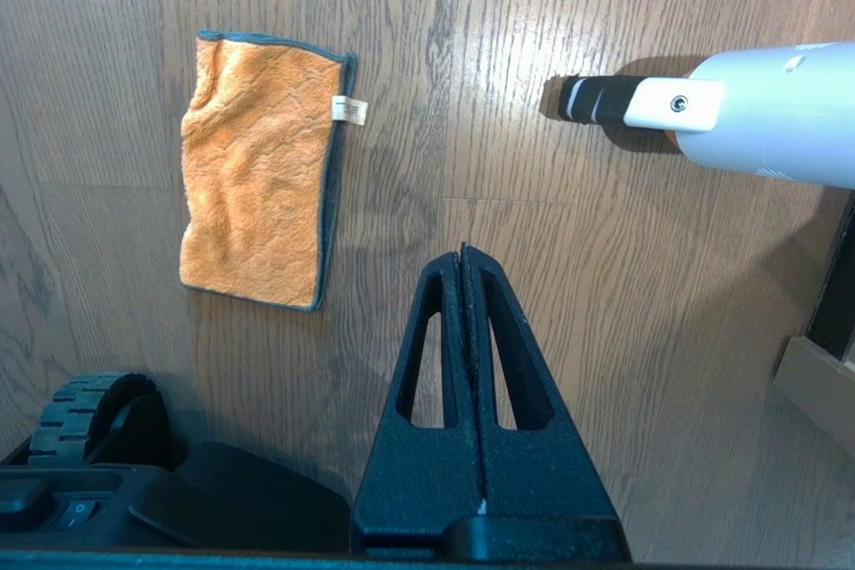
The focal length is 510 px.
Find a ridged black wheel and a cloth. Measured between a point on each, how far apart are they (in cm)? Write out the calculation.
Ridged black wheel: at (91, 398), depth ≈ 45.8 cm
Cloth: at (260, 131), depth ≈ 44.3 cm
Offset in the image plane ≈ 28.4 cm
Depth offset = 45.8 − 44.3 = 1.5 cm
Distance = √(offset in the image plane² + depth offset²) = √(28.4² + 1.5²) = 28.4 cm
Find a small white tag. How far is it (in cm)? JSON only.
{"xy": [348, 108], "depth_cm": 43.4}
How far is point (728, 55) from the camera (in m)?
0.32
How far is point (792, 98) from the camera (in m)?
0.27
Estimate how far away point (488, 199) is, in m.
0.47
